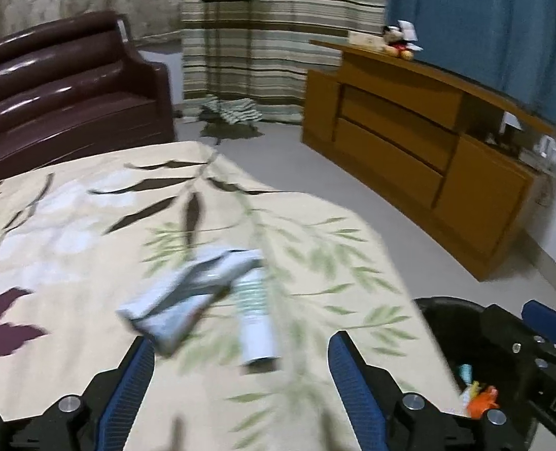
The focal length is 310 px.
Compute the norm of the vector from the surface at [306, 402] to the surface at [129, 29]. Answer in a sentence. -> The Euclidean distance from the surface at [306, 402] to the surface at [129, 29] measures 2.35m.
Determine whether the surface at [378, 206] is positioned at a distance of less than 3.3m from the camera. -> Yes
the surface at [238, 133] or the surface at [438, 33] nearer to camera
Answer in a sentence. -> Of the surface at [238, 133] and the surface at [438, 33], the lower depth value goes to the surface at [438, 33].
Compute the depth of the surface at [306, 402] in camera coordinates. Answer in a sentence. -> In this image, the depth of the surface at [306, 402] is roughly 0.14m.
For this image, determine the depth of the surface at [363, 380]. Answer in a sentence. -> Measured from the camera, the surface at [363, 380] is 0.08m away.
Work out how far the surface at [438, 33] is from the surface at [187, 6]. Answer in a sentence. -> The surface at [438, 33] and the surface at [187, 6] sit about 1.63m from each other.
